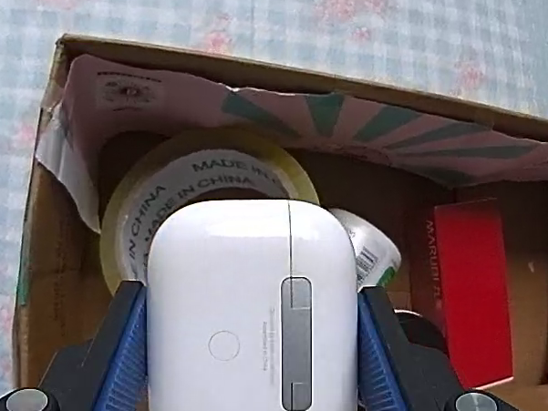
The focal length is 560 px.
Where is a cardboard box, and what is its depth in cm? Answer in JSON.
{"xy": [63, 297], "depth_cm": 21.8}
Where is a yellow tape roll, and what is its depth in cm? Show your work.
Location: (195, 165)
Endpoints: (100, 234), (286, 151)
Span in the image = √((286 - 100)² + (234 - 151)²) = 204 px
Physical span ≈ 8.8 cm
Distance from the camera = focal length × physical span / span in the image = 560 × 8.8 / 204 = 24.2 cm
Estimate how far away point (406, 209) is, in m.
0.311
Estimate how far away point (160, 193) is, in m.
0.254
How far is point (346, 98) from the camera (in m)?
0.221
